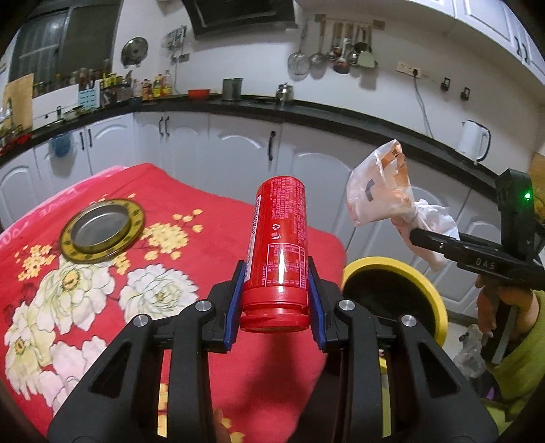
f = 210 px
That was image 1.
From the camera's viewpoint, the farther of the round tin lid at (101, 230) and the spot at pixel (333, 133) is the spot at pixel (333, 133).
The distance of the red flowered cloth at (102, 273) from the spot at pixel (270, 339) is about 25.6 centimetres.
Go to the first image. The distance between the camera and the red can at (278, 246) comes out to 10.1 centimetres.
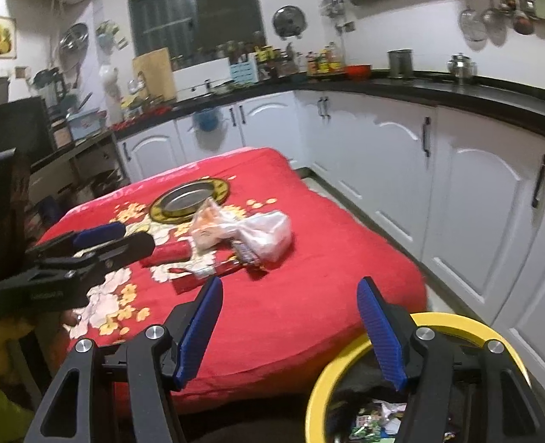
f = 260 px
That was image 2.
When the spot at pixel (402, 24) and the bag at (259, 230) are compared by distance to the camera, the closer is the bag at (259, 230).
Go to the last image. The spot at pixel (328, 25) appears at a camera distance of 177.0 centimetres.
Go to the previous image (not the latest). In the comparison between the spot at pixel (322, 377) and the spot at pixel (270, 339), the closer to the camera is the spot at pixel (270, 339).
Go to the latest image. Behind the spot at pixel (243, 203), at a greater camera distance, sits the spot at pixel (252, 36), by 133.4 centimetres.
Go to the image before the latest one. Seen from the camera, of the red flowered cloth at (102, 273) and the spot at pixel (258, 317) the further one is the red flowered cloth at (102, 273).
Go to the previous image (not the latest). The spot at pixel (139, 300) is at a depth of 21.7 centimetres.
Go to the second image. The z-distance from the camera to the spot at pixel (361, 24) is 138.8 centimetres.
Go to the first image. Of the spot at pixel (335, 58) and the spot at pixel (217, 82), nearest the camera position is the spot at pixel (335, 58).
